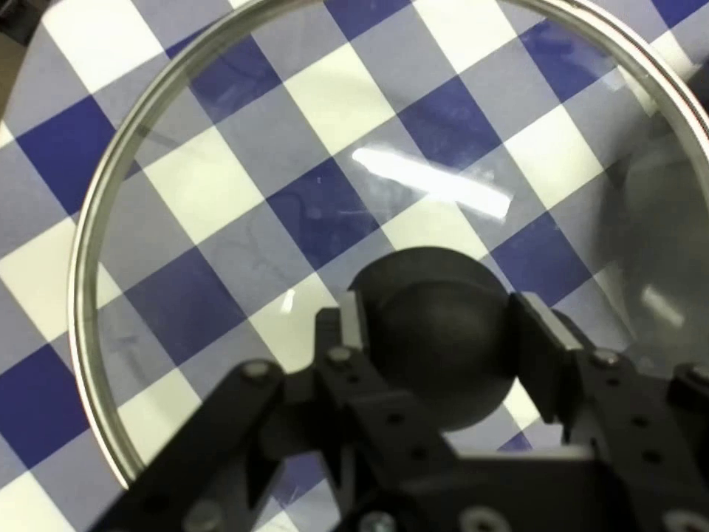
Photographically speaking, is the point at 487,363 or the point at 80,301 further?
the point at 80,301

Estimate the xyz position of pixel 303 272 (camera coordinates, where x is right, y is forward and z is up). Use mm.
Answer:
(-26, 273, -3)

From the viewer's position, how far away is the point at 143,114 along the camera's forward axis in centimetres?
20.8

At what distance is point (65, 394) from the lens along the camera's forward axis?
253mm

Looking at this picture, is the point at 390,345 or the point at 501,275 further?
the point at 501,275

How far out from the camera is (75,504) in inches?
9.98

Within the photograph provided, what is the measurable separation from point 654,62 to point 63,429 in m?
0.298

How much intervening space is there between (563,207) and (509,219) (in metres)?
0.032

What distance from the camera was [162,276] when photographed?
0.261 meters

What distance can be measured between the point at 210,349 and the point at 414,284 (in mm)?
144

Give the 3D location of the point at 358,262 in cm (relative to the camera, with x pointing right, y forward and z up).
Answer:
(0.2, 27.8, 0.2)

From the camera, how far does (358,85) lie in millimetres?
279

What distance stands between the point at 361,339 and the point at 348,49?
0.193 m

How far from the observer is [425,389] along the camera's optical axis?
152 mm

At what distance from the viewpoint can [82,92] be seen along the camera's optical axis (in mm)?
256

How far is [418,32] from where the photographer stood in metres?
0.285

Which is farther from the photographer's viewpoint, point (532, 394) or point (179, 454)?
point (532, 394)
